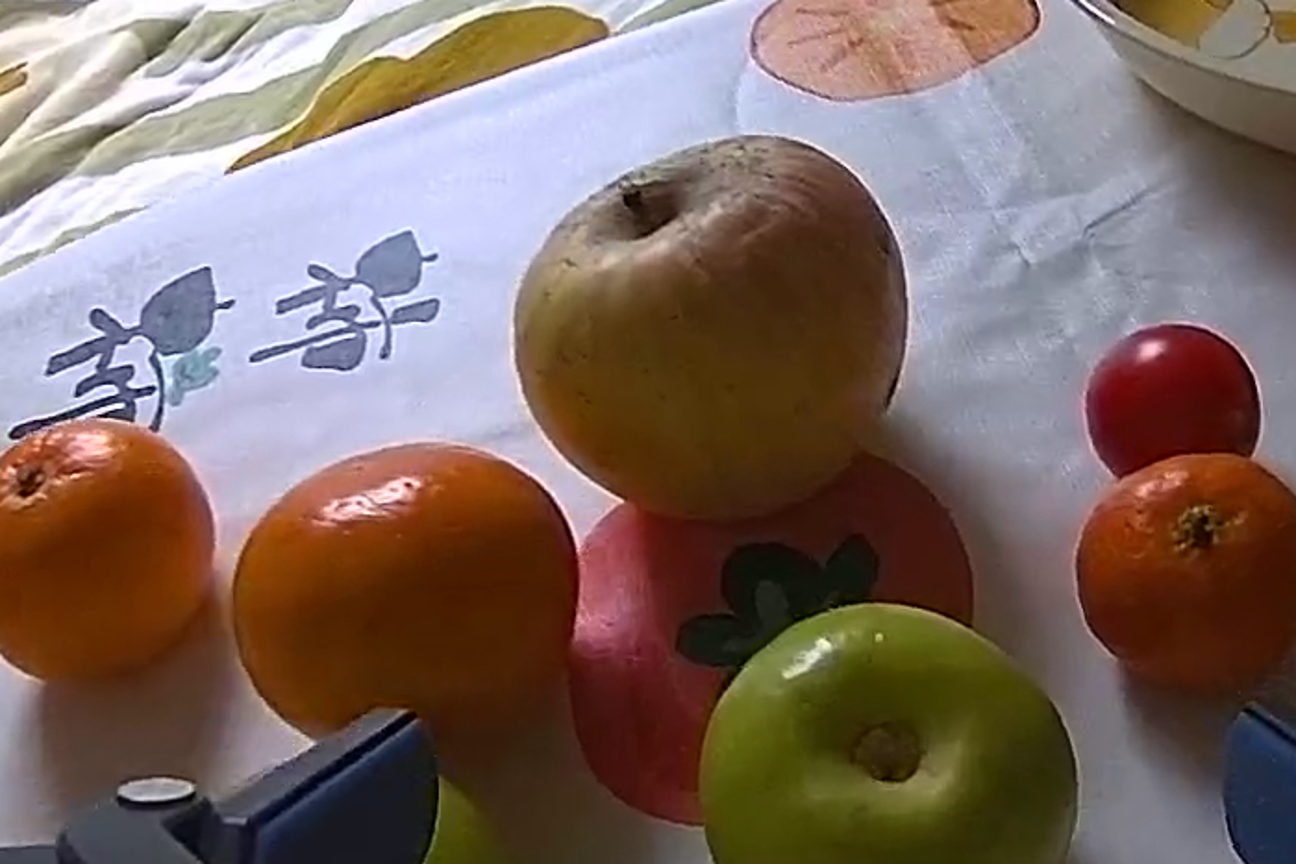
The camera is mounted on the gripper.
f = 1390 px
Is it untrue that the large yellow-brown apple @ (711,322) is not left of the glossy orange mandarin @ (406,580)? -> no
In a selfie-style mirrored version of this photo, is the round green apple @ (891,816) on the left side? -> yes
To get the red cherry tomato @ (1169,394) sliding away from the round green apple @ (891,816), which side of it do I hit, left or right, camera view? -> left
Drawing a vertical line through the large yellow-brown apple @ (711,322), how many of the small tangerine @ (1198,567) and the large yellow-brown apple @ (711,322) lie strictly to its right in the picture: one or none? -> one
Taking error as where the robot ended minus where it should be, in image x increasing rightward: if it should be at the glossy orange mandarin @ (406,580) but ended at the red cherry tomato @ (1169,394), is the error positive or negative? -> positive
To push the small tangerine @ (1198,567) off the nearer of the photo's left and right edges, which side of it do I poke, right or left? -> left
